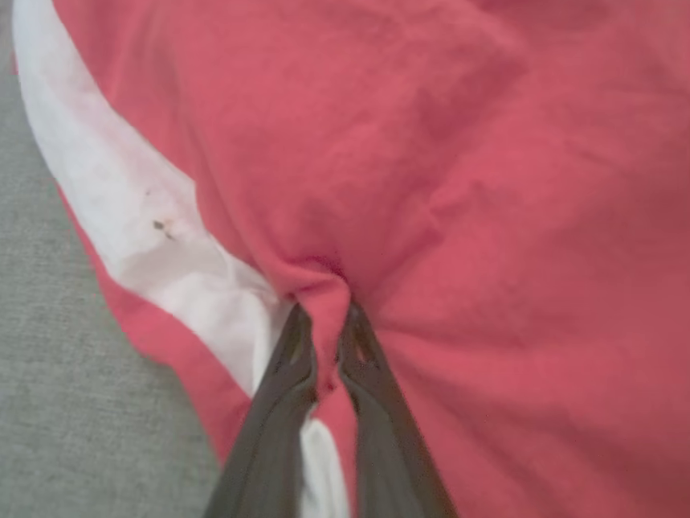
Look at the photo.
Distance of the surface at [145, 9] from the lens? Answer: 5 inches
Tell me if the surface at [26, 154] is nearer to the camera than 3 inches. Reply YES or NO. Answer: NO
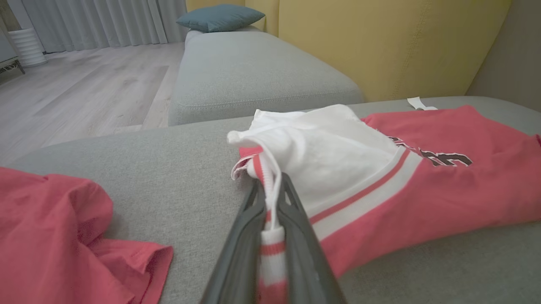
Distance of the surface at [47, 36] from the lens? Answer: 100 inches
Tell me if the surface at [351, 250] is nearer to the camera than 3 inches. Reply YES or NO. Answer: NO
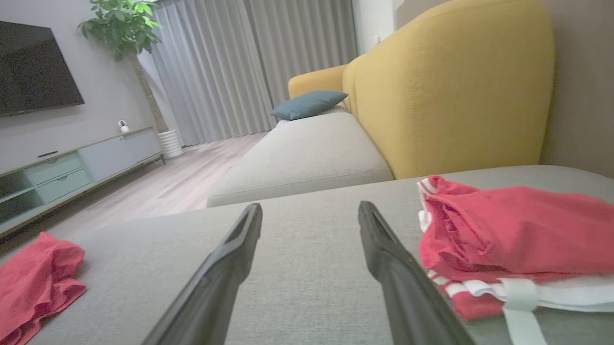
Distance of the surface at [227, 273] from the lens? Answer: 3 inches
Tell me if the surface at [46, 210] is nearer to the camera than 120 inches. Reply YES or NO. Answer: YES
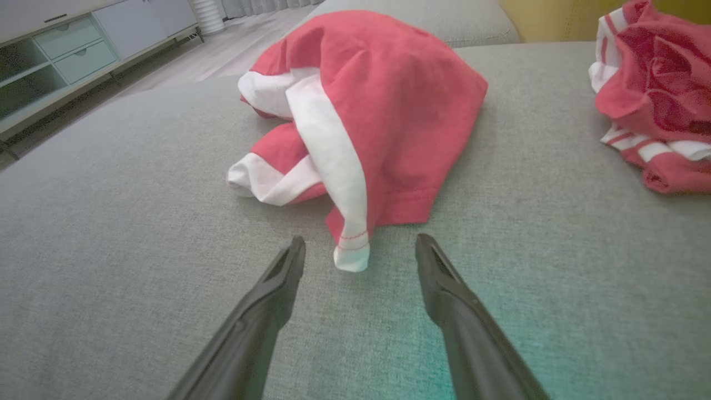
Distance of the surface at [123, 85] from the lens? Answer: 79 inches
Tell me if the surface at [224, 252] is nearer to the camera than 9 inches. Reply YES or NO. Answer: YES
